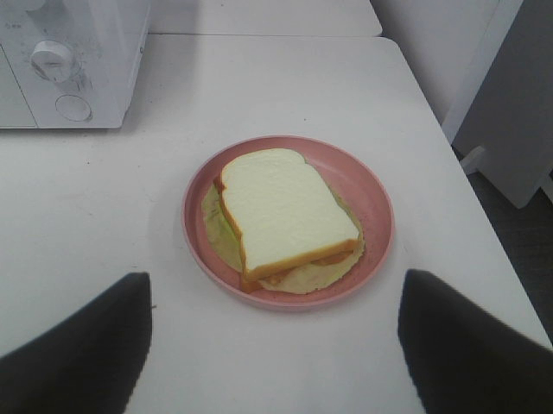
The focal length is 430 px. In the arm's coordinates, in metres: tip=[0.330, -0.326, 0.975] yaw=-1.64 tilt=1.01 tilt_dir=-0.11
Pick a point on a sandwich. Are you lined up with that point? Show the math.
Sandwich: at (279, 226)
Spot straight below the gripper: below the image
Offset right in the image ≈ 0.021 m
Offset up in the image ≈ 0.156 m
Image right, in the arm's axes = (cos(yaw), sin(yaw)) = (cos(-1.64), sin(-1.64)) = (-0.069, -0.998)
Image up, in the arm's axes = (-sin(yaw), cos(yaw)) = (0.998, -0.069)
Move = offset right · image right + offset up · image up = 0.021 · (-0.069, -0.998) + 0.156 · (0.998, -0.069) = (0.154, -0.032) m
New position = tip + move = (0.330, -0.326) + (0.154, -0.032) = (0.484, -0.358) m
Length of the move = √(0.154² + (-0.032)²) = 0.157 m
Lined up (within 0.02 m)? 0.157 ≥ 0.02, so no
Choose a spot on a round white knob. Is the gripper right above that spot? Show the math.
Round white knob: at (54, 64)
Spot straight below the gripper: below the image
Offset right in the image ≈ -0.198 m
Offset up in the image ≈ 0.305 m
Image right, in the arm's axes = (cos(yaw), sin(yaw)) = (cos(-1.64), sin(-1.64)) = (-0.069, -0.998)
Image up, in the arm's axes = (-sin(yaw), cos(yaw)) = (0.998, -0.069)
Move = offset right · image right + offset up · image up = -0.198 · (-0.069, -0.998) + 0.305 · (0.998, -0.069) = (0.318, 0.177) m
New position = tip + move = (0.330, -0.326) + (0.318, 0.177) = (0.648, -0.149) m
Length of the move = √(0.318² + 0.177²) = 0.364 m
Lined up (within 0.02 m)? 0.364 ≥ 0.02, so no
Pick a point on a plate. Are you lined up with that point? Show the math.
Plate: at (346, 174)
Spot straight below the gripper: below the image
Offset right in the image ≈ 0.100 m
Offset up in the image ≈ 0.251 m
Image right, in the arm's axes = (cos(yaw), sin(yaw)) = (cos(-1.64), sin(-1.64)) = (-0.069, -0.998)
Image up, in the arm's axes = (-sin(yaw), cos(yaw)) = (0.998, -0.069)
Move = offset right · image right + offset up · image up = 0.100 · (-0.069, -0.998) + 0.251 · (0.998, -0.069) = (0.244, -0.117) m
New position = tip + move = (0.330, -0.326) + (0.244, -0.117) = (0.574, -0.443) m
Length of the move = √(0.244² + (-0.117)²) = 0.271 m
Lined up (within 0.02 m)? 0.271 ≥ 0.02, so no
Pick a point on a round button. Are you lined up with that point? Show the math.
Round button: at (72, 107)
Spot straight below the gripper: below the image
Offset right in the image ≈ -0.203 m
Offset up in the image ≈ 0.317 m
Image right, in the arm's axes = (cos(yaw), sin(yaw)) = (cos(-1.64), sin(-1.64)) = (-0.069, -0.998)
Image up, in the arm's axes = (-sin(yaw), cos(yaw)) = (0.998, -0.069)
Move = offset right · image right + offset up · image up = -0.203 · (-0.069, -0.998) + 0.317 · (0.998, -0.069) = (0.330, 0.181) m
New position = tip + move = (0.330, -0.326) + (0.330, 0.181) = (0.660, -0.145) m
Length of the move = √(0.330² + 0.181²) = 0.376 m
Lined up (within 0.02 m)? 0.376 ≥ 0.02, so no
